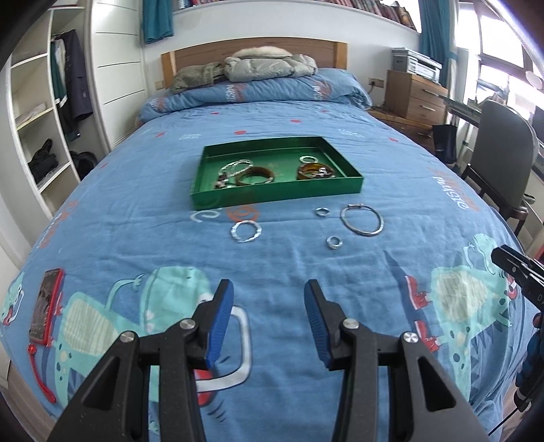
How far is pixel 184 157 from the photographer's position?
1.643 feet

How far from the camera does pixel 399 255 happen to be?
0.824 ft

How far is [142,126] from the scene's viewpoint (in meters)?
0.96

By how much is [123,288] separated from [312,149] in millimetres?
501

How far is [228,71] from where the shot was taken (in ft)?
3.25

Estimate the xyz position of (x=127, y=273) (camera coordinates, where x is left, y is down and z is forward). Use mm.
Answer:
(205, 64, 247)

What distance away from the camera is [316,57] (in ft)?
4.11

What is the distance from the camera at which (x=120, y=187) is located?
0.43m

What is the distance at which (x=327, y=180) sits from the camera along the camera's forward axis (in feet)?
1.09

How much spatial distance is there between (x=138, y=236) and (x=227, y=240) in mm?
157

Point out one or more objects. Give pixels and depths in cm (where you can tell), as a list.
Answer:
- brown bangle [256,177]
- silver chain bracelet [235,168]
- chair [500,163]
- tray [276,190]: 33.1 cm
- textured silver hoop [247,231]
- large silver bangle [362,220]

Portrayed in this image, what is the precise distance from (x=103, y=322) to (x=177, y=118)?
1081mm

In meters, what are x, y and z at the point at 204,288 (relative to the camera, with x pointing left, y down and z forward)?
(0.077, 0.071, 0.234)

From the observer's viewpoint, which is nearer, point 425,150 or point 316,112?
point 425,150

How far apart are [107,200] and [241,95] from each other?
3.384ft

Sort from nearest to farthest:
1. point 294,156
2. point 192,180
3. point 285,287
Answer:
1. point 285,287
2. point 192,180
3. point 294,156

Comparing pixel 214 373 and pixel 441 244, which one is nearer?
pixel 214 373

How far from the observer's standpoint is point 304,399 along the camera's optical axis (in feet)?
0.48
